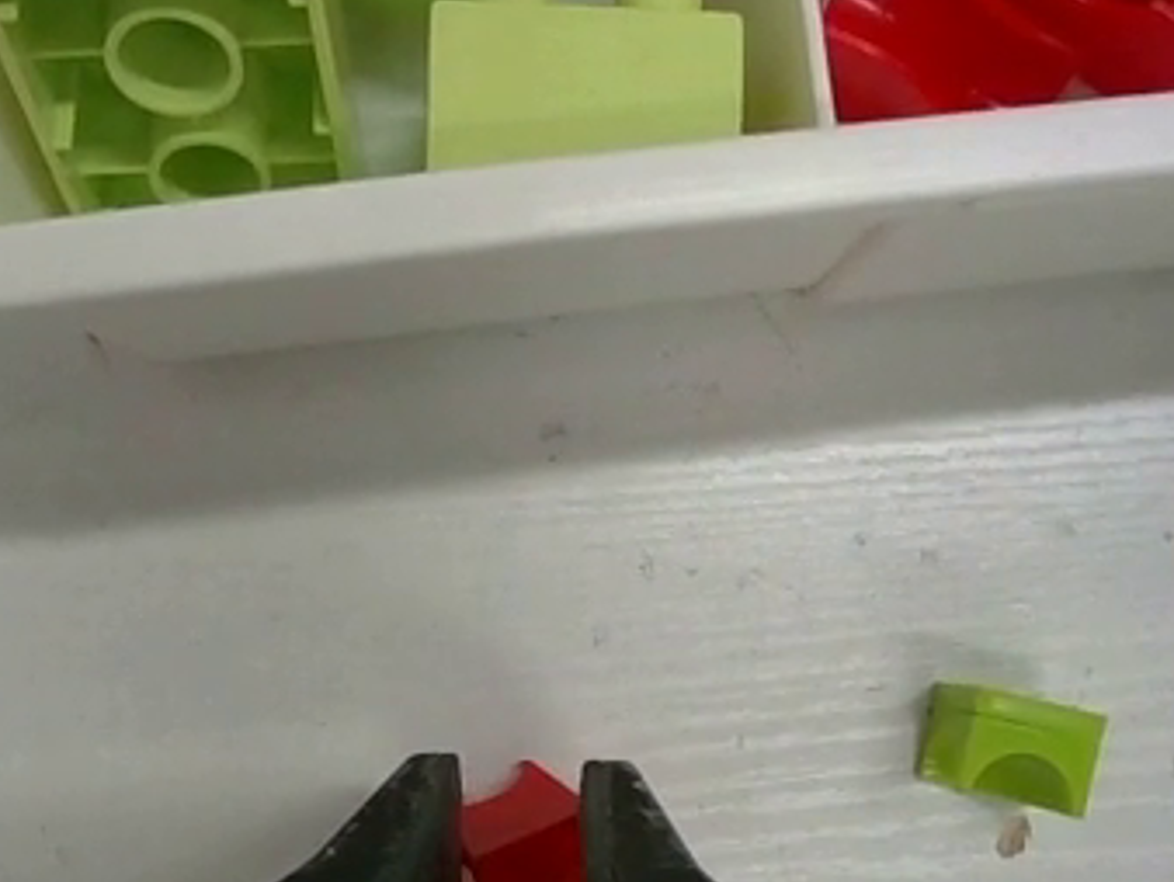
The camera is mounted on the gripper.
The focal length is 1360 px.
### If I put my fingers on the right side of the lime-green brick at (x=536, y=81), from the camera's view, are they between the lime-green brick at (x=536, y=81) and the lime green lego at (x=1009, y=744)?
yes

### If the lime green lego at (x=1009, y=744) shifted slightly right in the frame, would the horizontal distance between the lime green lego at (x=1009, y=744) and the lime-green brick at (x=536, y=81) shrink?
no

